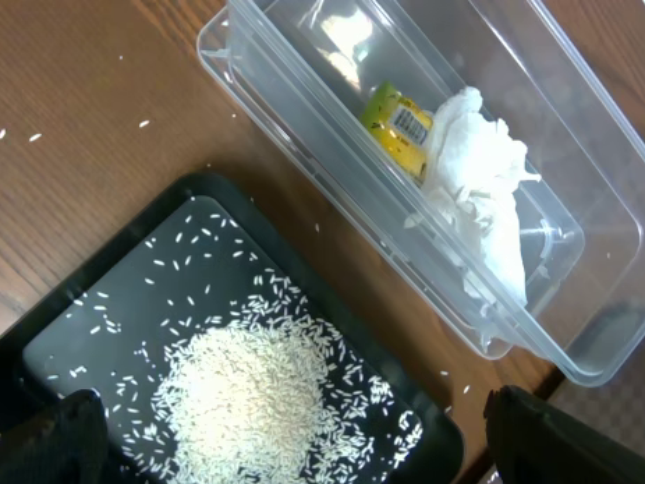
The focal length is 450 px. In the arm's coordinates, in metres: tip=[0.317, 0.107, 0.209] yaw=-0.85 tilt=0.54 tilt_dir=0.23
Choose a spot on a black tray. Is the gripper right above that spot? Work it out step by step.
Black tray: pixel (41, 348)
Where the gripper would land: (202, 306)
Offset right in the picture ≈ -0.099 m
Offset up in the picture ≈ -0.025 m
Picture right, in the arm's axes = (cos(yaw), sin(yaw)) = (cos(-0.85), sin(-0.85)) = (0.660, -0.751)
Picture up, in the arm's axes = (-sin(yaw), cos(yaw)) = (0.751, 0.660)
Move = offset right * picture right + offset up * picture up = -0.099 * (0.660, -0.751) + (-0.025) * (0.751, 0.660) = (-0.084, 0.058) m
New position = tip + move = (0.317, 0.107) + (-0.084, 0.058) = (0.233, 0.165) m
Length of the move = sqrt((-0.084)^2 + 0.058^2) = 0.102 m
Lined up (within 0.02 m)? 0.102 >= 0.02, so no
